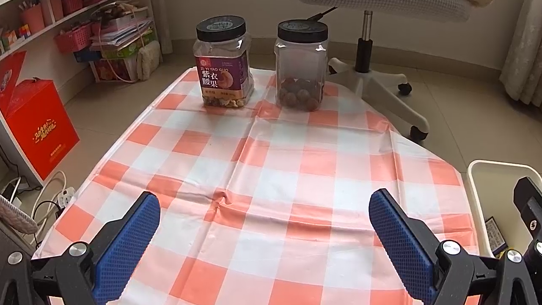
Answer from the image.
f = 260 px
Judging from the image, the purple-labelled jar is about 18.3 centimetres long.
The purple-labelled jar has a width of 9.9 centimetres.
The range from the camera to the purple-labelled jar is 45.8 centimetres.
